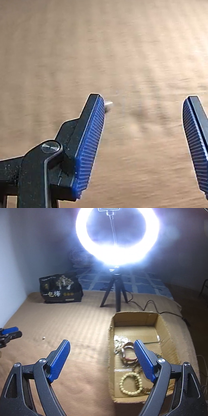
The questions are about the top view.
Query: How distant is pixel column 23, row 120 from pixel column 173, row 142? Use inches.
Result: 6.0
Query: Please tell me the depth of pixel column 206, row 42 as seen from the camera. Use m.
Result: 0.310
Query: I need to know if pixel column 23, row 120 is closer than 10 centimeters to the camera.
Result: No.
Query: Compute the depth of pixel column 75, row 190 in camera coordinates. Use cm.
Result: 7.7
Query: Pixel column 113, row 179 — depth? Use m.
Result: 0.218
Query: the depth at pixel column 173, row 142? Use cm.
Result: 23.8
